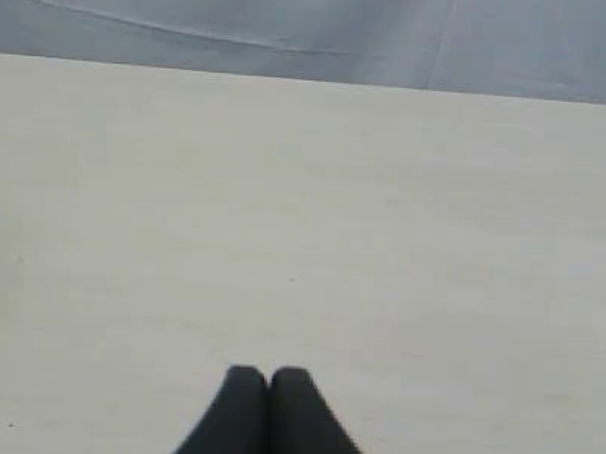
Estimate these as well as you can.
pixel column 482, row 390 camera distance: 0.38 meters
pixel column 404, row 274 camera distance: 0.46 meters
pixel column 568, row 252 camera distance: 0.49 meters
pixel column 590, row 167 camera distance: 0.59 meters
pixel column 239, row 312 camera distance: 0.41 meters
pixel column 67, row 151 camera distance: 0.55 meters
